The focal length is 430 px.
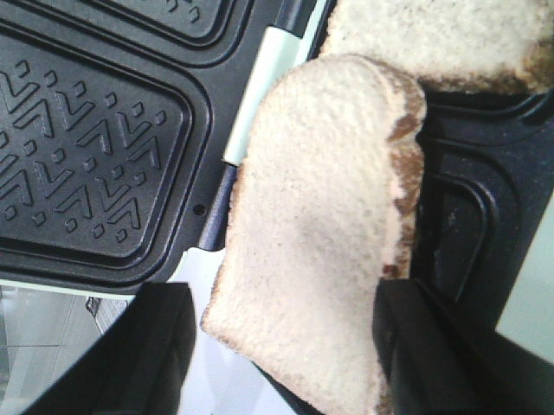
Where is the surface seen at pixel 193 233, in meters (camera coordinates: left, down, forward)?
(0.046, 0.020, 0.242)

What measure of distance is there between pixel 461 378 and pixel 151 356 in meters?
0.058

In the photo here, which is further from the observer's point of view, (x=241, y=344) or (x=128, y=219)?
(x=128, y=219)

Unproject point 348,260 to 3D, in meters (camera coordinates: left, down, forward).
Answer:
(-0.027, 0.023, 0.155)

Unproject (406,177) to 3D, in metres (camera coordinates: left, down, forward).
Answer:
(-0.045, -0.007, 0.146)

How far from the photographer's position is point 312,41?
22.4cm

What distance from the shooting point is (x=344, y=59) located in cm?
17.5

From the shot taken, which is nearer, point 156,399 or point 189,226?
point 156,399

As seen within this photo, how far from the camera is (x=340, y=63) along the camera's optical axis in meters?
0.175

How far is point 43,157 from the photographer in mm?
206

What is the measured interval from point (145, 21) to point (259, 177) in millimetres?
94

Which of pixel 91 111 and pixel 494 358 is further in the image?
pixel 91 111

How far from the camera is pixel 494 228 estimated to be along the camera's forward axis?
0.134 meters

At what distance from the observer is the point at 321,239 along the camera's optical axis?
16.7 cm

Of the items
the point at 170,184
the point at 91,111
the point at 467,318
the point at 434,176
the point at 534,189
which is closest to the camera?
the point at 467,318

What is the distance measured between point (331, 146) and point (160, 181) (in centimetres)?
10.3

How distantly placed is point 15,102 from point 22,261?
0.248ft

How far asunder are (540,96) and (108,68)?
18.1 cm

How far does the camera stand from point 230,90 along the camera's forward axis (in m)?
0.231

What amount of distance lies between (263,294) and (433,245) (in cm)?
7.6

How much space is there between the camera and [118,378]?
7.8 cm

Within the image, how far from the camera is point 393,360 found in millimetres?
96

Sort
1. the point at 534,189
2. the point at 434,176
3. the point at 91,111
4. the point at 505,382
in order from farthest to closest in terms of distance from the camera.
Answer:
1. the point at 91,111
2. the point at 434,176
3. the point at 534,189
4. the point at 505,382
